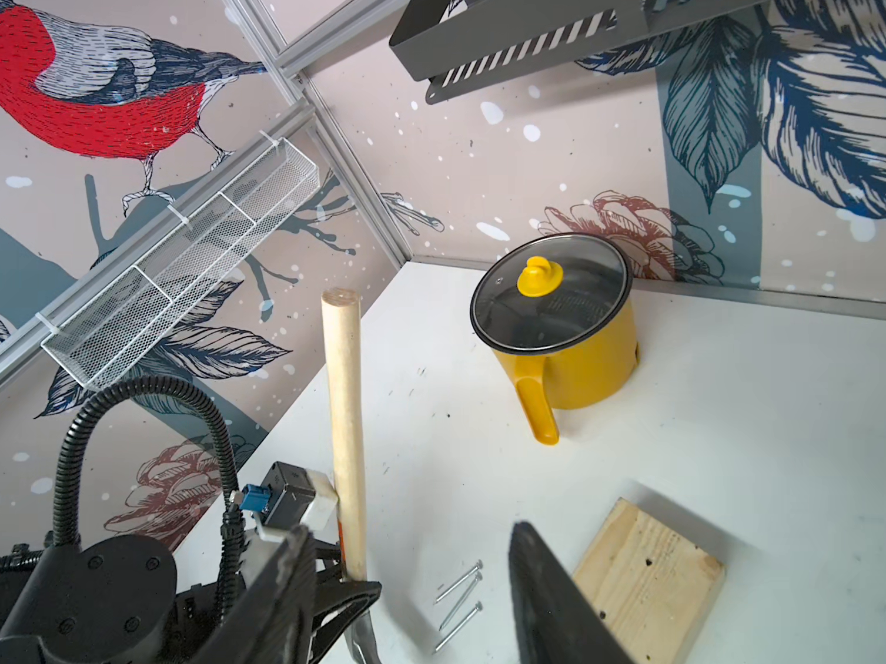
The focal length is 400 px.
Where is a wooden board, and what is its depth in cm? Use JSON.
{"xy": [647, 579], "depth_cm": 30.6}
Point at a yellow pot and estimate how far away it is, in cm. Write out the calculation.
Pixel: (549, 309)
Edge pixels: (523, 246), (608, 395)
Span in pixels = √((608 − 523)² + (395 − 246)²) = 172 px
Real span ≈ 19.0 cm
Distance from the camera = focal length × real span / span in pixels = 400 × 19.0 / 172 = 44.2 cm
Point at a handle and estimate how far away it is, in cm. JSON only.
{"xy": [529, 366], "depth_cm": 39.0}
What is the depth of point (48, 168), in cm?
53.9
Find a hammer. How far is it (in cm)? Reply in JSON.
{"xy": [349, 410], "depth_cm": 26.6}
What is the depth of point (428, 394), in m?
0.595
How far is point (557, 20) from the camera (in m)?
0.261
